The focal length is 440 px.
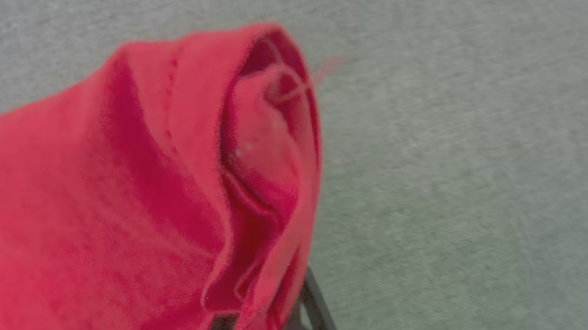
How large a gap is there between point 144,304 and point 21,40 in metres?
0.107

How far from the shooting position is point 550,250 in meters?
0.163

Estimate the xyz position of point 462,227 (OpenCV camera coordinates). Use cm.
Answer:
(6.1, 2.3, 16.4)

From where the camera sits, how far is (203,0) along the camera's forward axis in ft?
0.530

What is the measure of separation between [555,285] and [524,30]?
94 millimetres

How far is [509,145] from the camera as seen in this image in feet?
0.550

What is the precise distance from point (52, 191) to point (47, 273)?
26 mm

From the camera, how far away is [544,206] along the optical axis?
16.5 centimetres

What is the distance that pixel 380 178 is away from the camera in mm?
166

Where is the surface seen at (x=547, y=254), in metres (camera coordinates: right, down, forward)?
(0.091, 0.033, 0.162)

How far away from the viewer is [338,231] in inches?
6.41

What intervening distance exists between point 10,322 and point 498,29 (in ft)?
0.643

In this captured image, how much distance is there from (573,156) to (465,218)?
46 millimetres

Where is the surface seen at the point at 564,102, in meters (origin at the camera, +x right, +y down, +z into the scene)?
(0.099, -0.023, 0.170)

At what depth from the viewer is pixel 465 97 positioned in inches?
6.69

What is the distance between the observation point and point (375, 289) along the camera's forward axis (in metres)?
0.160

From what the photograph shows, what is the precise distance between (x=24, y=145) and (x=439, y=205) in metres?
0.141

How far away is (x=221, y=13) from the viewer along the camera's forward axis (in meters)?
0.161
